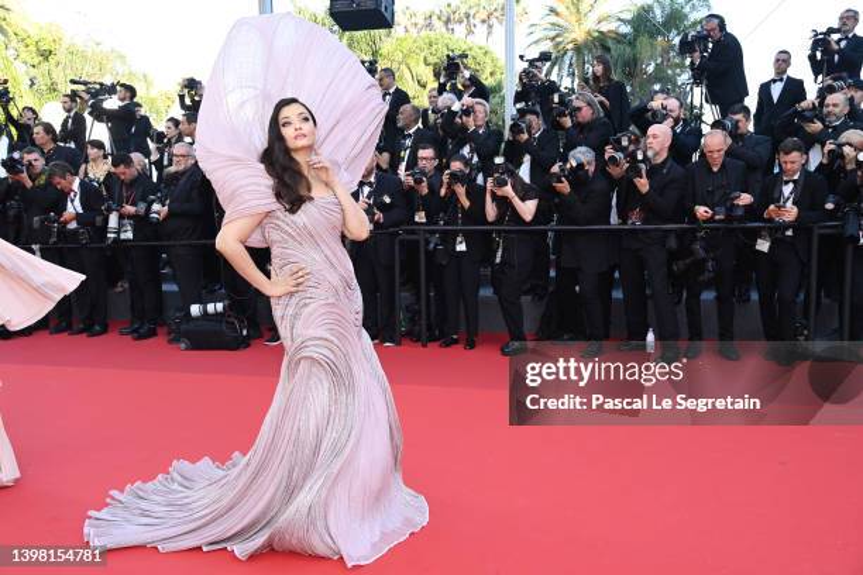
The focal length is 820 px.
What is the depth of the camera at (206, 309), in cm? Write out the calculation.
Edges: (189, 311), (227, 307)
True size: about 32.6 cm
Apparent size = sqrt((227 - 189)^2 + (311 - 307)^2) = 38 px
Distance from the camera = focal length * true size / apparent size = 820 * 32.6 / 38 = 703.5 cm
